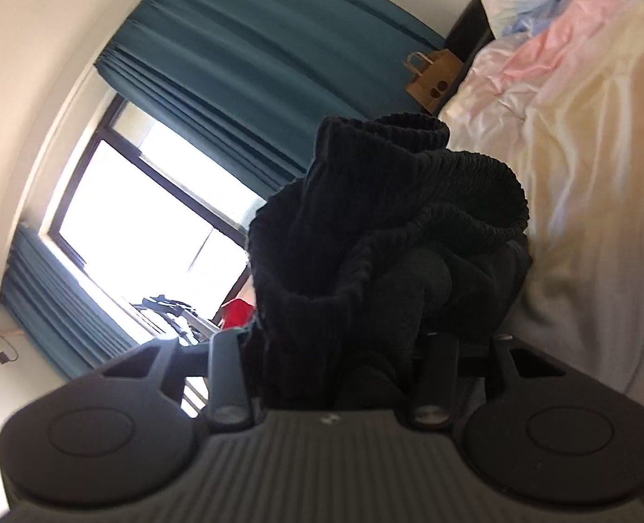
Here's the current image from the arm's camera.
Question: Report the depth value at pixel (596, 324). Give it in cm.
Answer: It's 12.1 cm away.

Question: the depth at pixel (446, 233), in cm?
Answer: Roughly 10.3 cm.

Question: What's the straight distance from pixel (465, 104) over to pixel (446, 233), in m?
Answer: Around 0.538 m, point to point.

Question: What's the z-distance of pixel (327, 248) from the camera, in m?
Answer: About 0.093 m from the camera.

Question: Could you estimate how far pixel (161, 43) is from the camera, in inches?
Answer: About 60.9 in.

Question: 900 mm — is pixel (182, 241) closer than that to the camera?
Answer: No.

